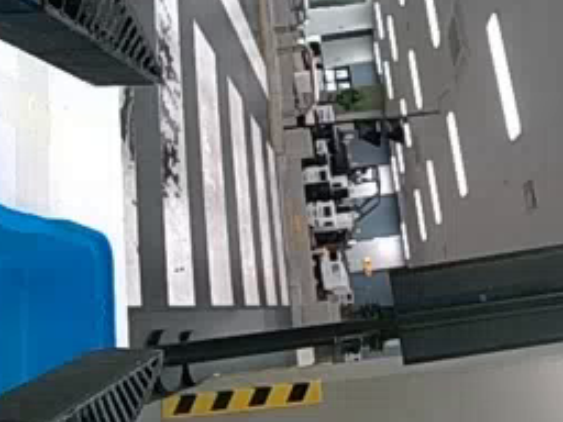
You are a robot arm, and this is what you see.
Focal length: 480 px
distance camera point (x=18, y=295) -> It's about 0.46 m away.
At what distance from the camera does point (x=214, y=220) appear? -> I'd estimate 3.68 m.
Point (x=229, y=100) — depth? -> I'd say 4.64 m.
